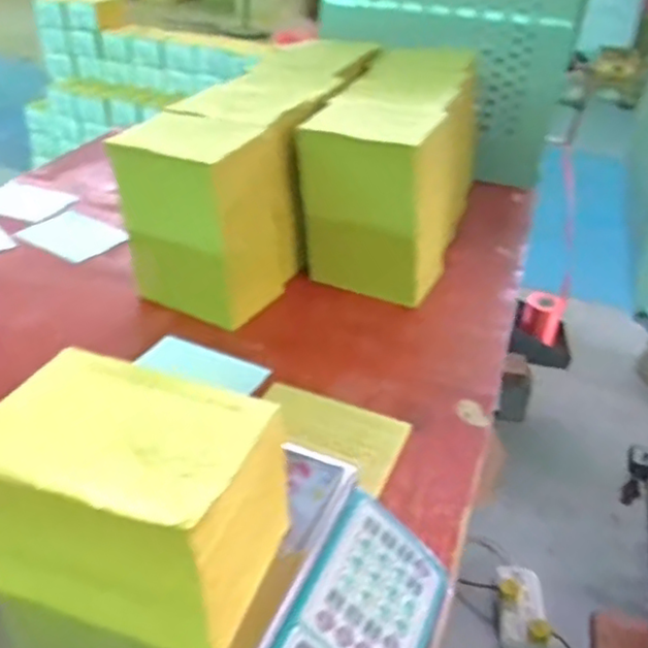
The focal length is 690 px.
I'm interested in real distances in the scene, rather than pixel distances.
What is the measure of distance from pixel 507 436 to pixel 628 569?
43.5cm

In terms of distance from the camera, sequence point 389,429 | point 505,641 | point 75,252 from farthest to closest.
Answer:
point 505,641 > point 75,252 > point 389,429

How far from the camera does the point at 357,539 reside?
524mm

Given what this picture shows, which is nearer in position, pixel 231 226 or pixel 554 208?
pixel 231 226

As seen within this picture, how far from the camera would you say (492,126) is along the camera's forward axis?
129.0 centimetres

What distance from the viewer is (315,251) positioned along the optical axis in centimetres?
94.0

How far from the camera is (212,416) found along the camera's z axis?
1.406 feet

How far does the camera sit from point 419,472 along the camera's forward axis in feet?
2.23

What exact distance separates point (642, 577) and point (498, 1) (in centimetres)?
129.5

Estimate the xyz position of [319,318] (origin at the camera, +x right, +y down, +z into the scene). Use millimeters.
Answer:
(-6, -7, 903)

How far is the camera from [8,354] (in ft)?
2.64

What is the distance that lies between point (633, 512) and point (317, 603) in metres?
1.43

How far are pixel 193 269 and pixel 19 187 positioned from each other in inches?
20.37

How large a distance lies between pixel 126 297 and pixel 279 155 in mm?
277

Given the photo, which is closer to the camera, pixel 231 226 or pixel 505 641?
pixel 231 226

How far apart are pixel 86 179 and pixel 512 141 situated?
2.538 ft

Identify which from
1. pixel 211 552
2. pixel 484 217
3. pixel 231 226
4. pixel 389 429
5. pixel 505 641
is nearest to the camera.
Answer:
pixel 211 552

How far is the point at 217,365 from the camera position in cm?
80.9

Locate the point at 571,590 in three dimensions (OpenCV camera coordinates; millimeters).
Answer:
(589, 635, 1633)

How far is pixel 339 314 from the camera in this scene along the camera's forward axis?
0.92 meters

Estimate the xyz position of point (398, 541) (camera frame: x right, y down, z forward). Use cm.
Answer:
(5.9, 17.2, 54.2)

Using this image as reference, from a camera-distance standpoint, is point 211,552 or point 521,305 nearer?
point 211,552

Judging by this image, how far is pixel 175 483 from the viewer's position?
38.2 centimetres
